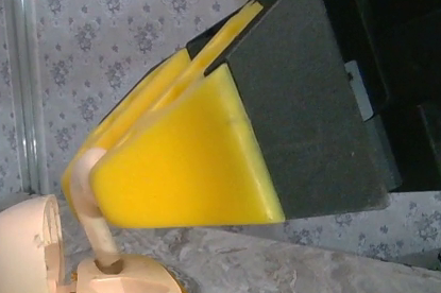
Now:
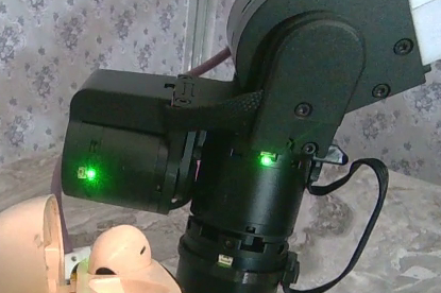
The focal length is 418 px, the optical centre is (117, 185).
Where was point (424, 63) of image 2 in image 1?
moved
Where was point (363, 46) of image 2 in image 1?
moved
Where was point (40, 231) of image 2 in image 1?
moved
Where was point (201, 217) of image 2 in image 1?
moved
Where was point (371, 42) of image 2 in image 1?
moved
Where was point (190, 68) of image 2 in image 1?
[25, 157]
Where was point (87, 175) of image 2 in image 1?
moved
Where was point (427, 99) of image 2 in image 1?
hidden
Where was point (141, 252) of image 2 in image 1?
moved
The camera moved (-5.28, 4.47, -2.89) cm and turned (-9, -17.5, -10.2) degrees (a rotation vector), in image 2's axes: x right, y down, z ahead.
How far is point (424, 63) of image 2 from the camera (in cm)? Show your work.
In image 1: it moved, so can't triangulate
Depth by eye ≈ 16.9 cm
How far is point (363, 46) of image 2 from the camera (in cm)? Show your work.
In image 1: it moved, so can't triangulate
Depth by eye ≈ 16.0 cm
